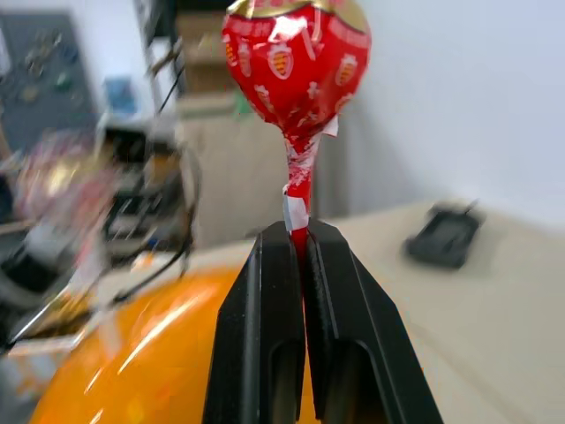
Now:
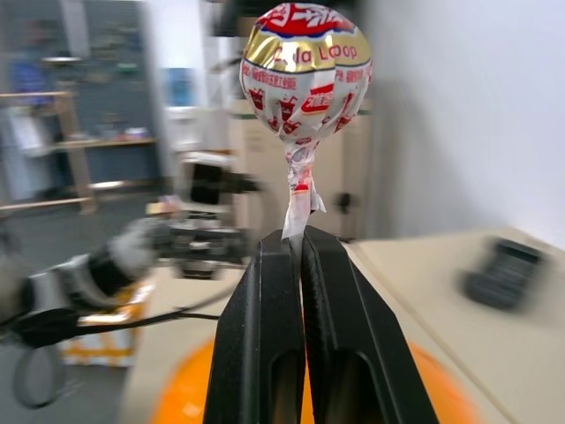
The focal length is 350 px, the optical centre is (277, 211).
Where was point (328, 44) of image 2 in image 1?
moved
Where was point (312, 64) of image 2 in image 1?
moved
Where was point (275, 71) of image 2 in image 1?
moved
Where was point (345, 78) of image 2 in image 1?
moved
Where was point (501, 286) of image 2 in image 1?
[441, 247]
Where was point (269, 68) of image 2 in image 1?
moved
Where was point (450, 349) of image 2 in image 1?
hidden
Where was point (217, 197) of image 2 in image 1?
moved
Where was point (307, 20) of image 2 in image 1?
out of view
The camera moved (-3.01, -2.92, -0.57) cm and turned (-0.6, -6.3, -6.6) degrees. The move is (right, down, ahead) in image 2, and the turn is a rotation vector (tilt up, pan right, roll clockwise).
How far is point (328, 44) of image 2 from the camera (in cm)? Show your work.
Match in image 1: it moved, so can't triangulate
Estimated depth: about 9.2 cm
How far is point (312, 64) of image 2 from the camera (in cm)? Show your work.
Match in image 1: it moved, so can't triangulate
Estimated depth: about 9.0 cm
